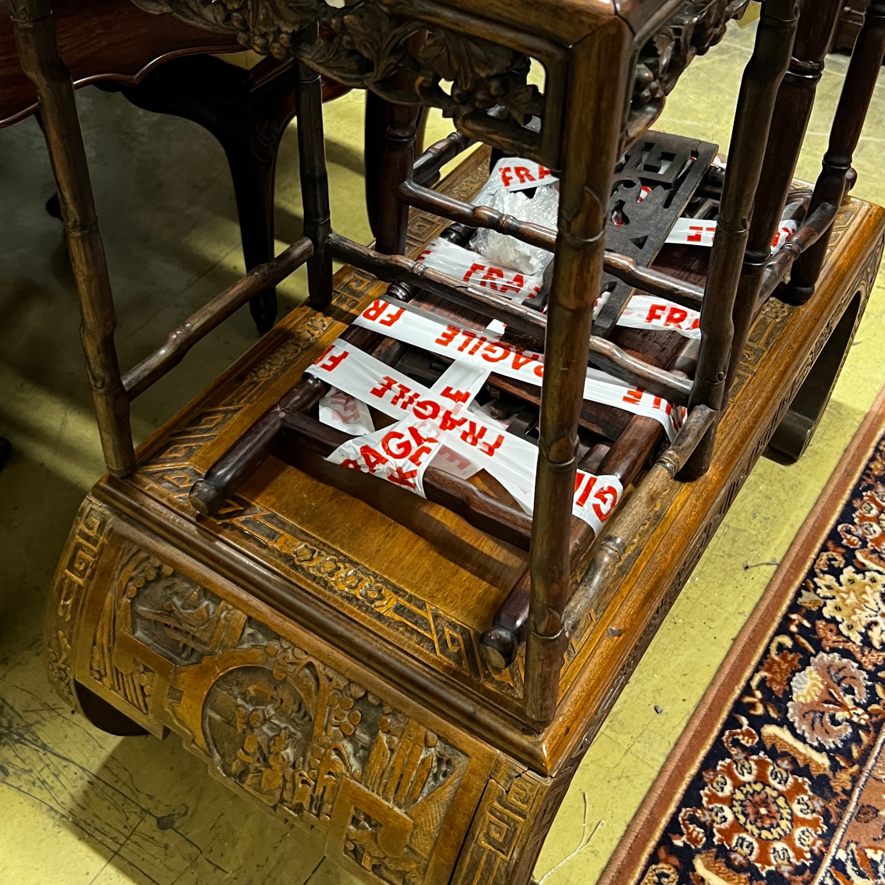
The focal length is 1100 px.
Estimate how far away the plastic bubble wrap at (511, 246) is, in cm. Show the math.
Endpoints: (495, 174), (494, 265)
Physical span ≈ 12.9 cm
Span in the image = √((495 - 494)² + (265 - 174)²) = 91 px
Depth = focal length × physical span / span in the image = 1100 × 12.9 / 91 = 155.9 cm
